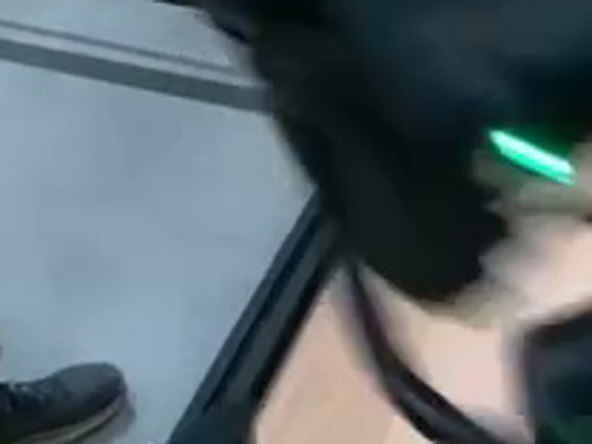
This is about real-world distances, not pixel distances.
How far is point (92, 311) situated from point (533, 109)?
143.9 cm

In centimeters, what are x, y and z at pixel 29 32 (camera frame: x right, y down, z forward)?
(-59.8, -42.4, 212.6)

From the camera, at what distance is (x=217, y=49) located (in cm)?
202.2

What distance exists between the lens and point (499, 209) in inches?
5.41

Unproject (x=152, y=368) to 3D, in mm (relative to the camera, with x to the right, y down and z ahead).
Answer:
(-220, 227, 1417)

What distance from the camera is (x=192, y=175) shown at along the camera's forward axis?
1.736 m

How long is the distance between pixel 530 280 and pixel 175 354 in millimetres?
1083

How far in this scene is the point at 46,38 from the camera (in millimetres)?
2101

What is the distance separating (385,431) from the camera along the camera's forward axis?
0.352m

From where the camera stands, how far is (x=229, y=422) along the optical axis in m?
0.097

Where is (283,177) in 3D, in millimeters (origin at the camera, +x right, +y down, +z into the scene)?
(-22, -79, 1710)

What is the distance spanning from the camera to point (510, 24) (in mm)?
123

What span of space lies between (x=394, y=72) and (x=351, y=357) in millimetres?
270

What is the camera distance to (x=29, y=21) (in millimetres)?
2156

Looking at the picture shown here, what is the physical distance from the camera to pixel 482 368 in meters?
0.371
